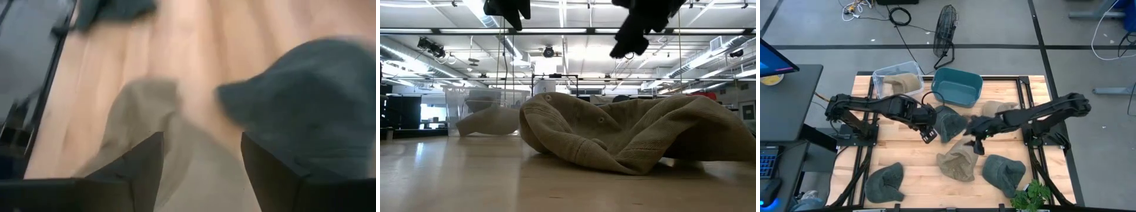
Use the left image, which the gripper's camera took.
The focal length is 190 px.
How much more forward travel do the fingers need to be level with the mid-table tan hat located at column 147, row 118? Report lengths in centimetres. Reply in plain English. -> The remaining forward travel before the fingers are even with the mid-table tan hat located at column 147, row 118 is 12.3 cm.
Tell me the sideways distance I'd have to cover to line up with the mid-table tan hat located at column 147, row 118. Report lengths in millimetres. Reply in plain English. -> The sideways correction needed to align the end effector with the mid-table tan hat located at column 147, row 118 is 60 mm to the left.
